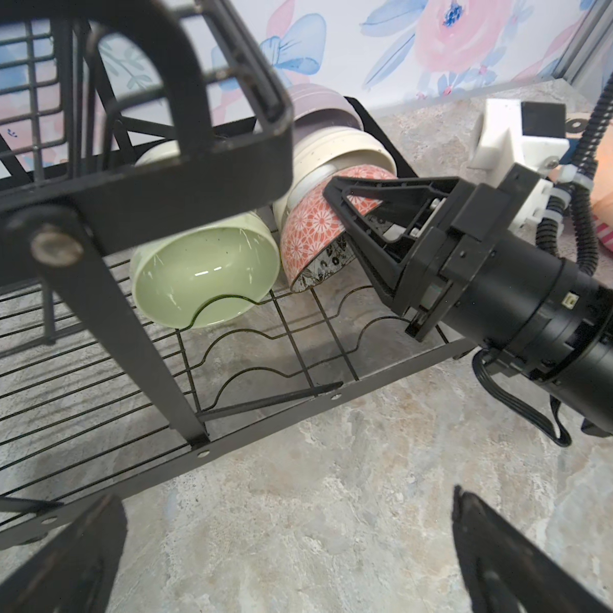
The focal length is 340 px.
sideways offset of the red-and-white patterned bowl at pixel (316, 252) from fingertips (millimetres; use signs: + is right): +17
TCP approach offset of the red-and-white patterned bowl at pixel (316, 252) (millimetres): 159
